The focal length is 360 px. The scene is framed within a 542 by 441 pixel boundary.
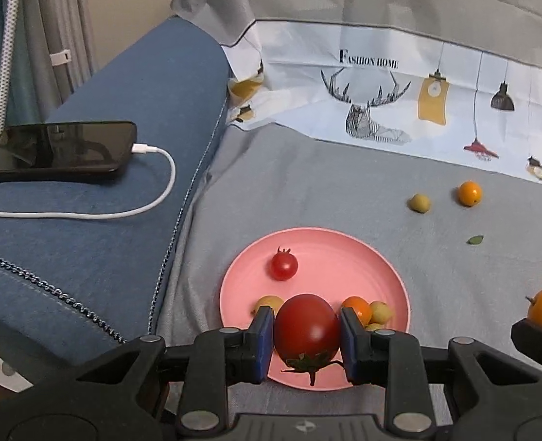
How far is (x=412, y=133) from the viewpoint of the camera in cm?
63.6

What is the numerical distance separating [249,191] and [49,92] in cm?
59.8

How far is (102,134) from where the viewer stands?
1.005 ft

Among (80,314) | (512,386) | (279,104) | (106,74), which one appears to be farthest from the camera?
(279,104)

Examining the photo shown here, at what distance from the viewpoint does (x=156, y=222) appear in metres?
0.34

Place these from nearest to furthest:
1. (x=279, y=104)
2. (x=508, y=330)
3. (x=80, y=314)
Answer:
(x=80, y=314), (x=508, y=330), (x=279, y=104)

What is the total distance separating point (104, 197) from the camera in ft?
0.93

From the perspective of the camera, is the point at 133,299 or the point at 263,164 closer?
the point at 133,299

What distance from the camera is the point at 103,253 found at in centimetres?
26.4

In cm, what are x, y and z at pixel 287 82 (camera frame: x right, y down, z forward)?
(2.8, -28.1, 69.9)

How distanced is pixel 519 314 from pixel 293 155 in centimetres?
40.8

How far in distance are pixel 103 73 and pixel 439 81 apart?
623 millimetres

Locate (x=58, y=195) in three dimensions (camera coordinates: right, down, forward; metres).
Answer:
(-0.179, -0.021, 0.265)

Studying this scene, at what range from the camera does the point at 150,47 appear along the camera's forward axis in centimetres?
50.6

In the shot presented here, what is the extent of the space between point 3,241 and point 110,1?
34.89 inches

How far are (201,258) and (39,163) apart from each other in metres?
0.20

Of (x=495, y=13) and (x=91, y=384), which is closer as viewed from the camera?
(x=91, y=384)

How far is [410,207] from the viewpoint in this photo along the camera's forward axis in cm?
50.4

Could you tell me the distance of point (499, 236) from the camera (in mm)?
462

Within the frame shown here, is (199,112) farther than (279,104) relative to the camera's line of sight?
No

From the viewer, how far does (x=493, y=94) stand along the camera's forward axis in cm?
64.2

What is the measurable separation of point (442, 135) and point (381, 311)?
44.5 centimetres

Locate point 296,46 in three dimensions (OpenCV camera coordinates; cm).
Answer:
(4.4, -34.3, 65.6)
